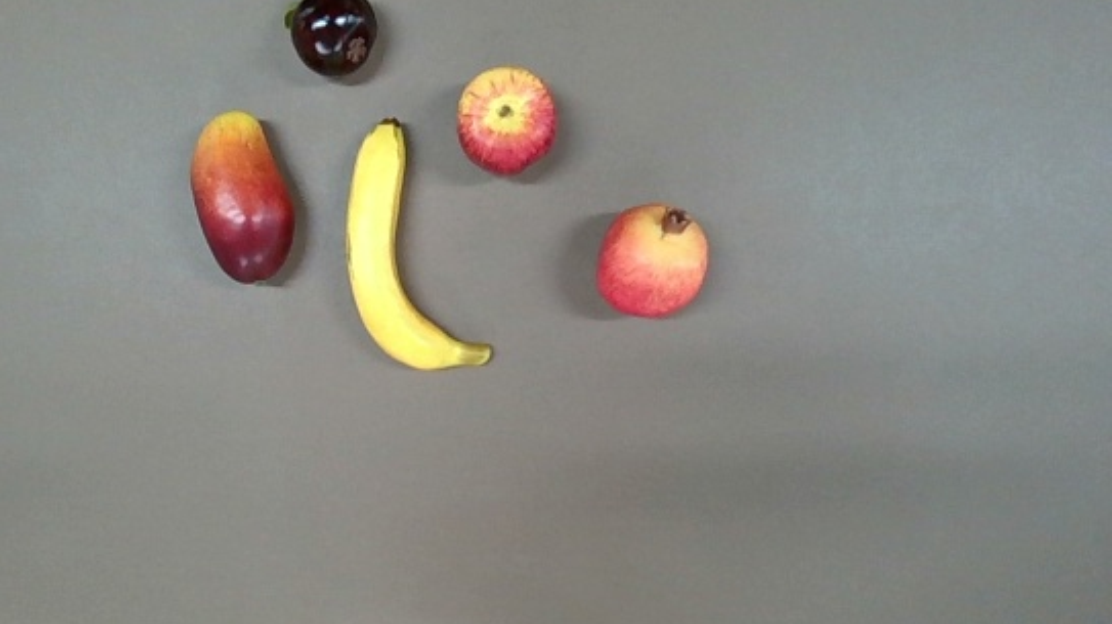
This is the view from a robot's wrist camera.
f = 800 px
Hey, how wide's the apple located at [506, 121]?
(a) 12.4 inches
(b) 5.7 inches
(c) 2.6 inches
c
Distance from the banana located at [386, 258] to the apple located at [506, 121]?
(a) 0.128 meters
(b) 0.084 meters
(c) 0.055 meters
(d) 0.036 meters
a
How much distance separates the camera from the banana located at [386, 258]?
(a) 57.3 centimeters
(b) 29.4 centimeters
a
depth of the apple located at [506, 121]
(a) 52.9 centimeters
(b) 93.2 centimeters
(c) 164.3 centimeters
a
